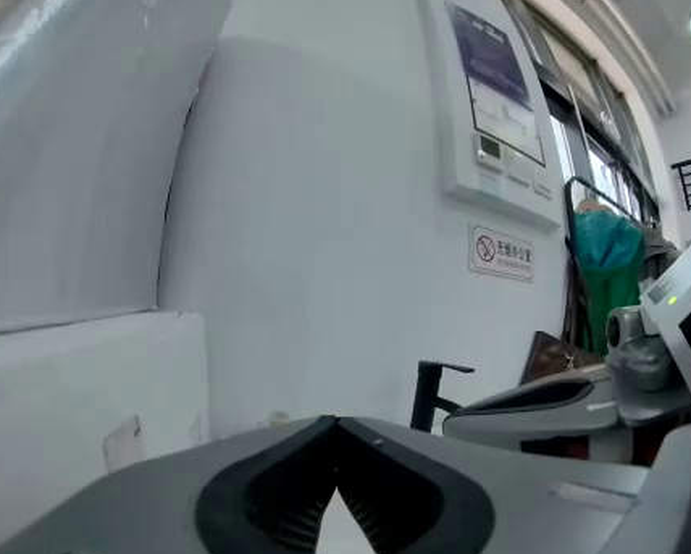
**In this picture, how far from the camera is the spot at pixel [323, 264]? Round it.**
44 centimeters

**Report the depth value at the spot at pixel [221, 301]. Round it.**
38 centimeters

**Work out which of the spot at pixel [452, 404] and the spot at pixel [234, 86] is closer to the camera.**
the spot at pixel [452, 404]

**quick q: the spot at pixel [280, 283] under 20 centimeters from the cam?**
no

**How far back from the lens is the spot at pixel [325, 154]? Round it.**
46 centimeters

**Distance of the spot at pixel [323, 264] relative to the spot at pixel [452, 404]? Round it.**
32 centimeters

